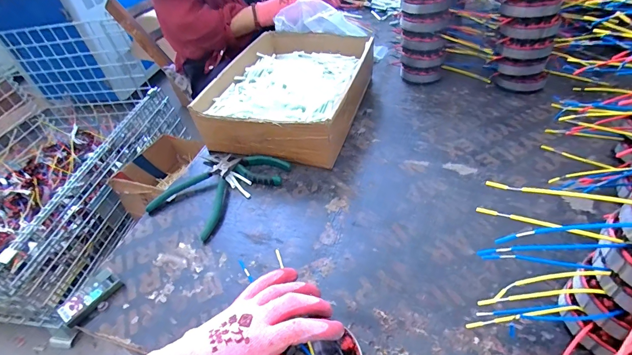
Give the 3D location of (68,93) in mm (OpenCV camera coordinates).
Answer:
(-999, -339, 1346)

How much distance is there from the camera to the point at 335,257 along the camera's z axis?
1.349 ft

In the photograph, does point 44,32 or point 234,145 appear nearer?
point 234,145

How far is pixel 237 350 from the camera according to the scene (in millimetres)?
270

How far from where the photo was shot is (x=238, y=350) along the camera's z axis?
270mm

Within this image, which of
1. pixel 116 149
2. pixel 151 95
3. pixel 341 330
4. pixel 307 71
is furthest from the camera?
pixel 151 95

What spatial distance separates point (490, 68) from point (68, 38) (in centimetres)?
132.1

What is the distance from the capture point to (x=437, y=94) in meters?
0.650

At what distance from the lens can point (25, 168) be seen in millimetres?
1288

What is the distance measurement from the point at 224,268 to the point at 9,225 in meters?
1.029

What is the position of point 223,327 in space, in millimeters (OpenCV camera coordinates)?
(-79, 129, 287)

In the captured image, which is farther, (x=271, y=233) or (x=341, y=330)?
(x=271, y=233)

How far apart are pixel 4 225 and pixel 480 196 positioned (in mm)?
1335

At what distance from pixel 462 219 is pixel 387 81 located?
386mm

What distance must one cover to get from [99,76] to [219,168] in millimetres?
1038

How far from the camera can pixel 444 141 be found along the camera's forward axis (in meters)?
0.549

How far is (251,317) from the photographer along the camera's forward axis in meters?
0.293

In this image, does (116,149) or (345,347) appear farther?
(116,149)

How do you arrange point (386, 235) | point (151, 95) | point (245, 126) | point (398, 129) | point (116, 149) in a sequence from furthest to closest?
point (151, 95) → point (116, 149) → point (398, 129) → point (245, 126) → point (386, 235)

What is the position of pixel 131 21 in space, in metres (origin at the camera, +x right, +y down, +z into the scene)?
(-0.557, -0.471, 1.005)

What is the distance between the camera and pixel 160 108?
124.4cm

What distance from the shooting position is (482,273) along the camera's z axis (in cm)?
37.4

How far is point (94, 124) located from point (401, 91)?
133.2cm
